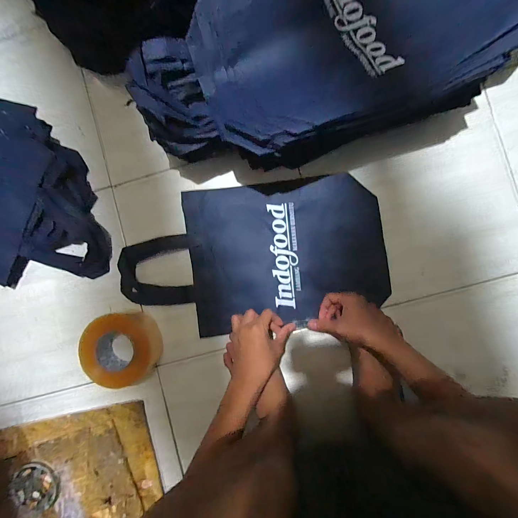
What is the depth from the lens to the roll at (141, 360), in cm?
51.6
